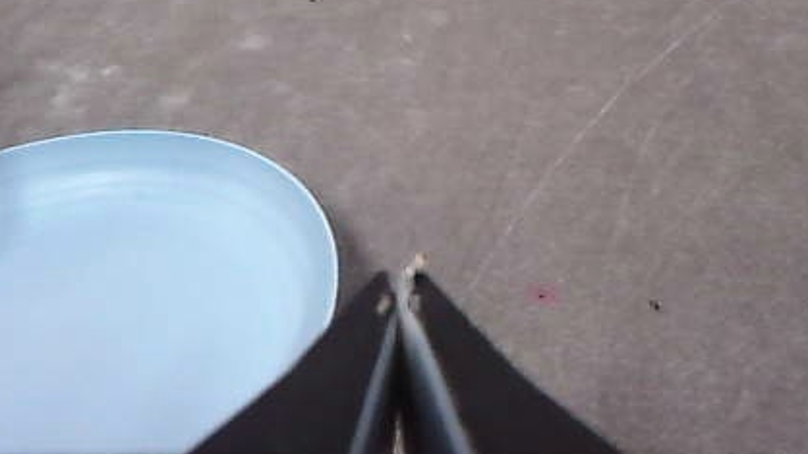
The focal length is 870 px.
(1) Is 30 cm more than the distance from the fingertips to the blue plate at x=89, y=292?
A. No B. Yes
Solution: B
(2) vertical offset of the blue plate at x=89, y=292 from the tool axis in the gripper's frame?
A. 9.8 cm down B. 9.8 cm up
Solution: A
